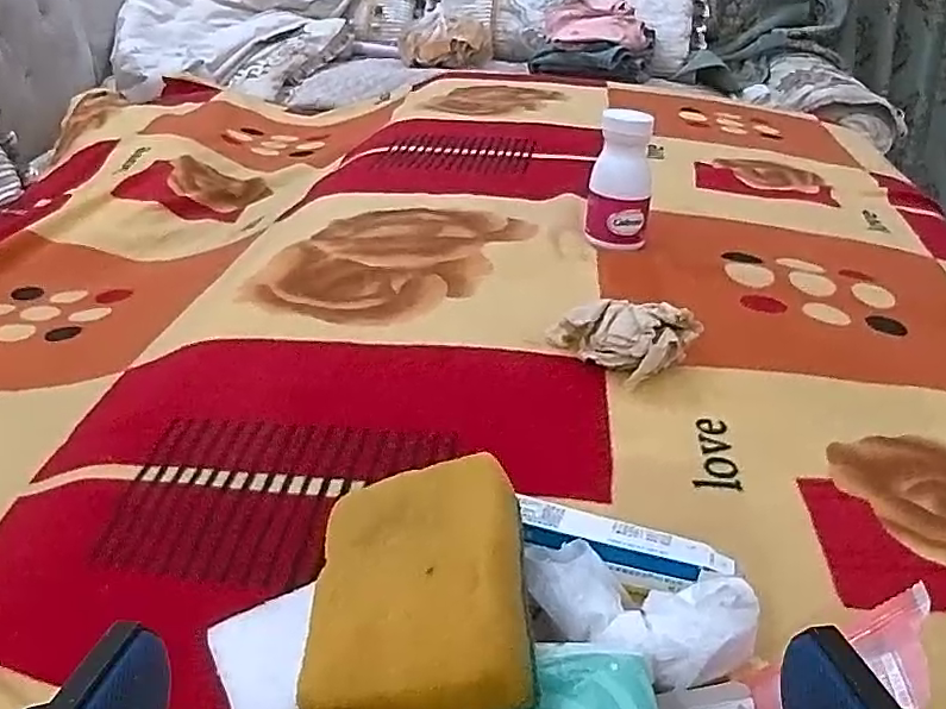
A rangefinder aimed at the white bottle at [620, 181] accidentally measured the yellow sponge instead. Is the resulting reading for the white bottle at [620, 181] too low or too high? Too low
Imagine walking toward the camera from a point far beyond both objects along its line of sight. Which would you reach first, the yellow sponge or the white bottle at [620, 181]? The white bottle
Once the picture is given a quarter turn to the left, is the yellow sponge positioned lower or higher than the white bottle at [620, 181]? Lower
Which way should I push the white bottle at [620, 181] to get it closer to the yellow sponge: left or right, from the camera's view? Left
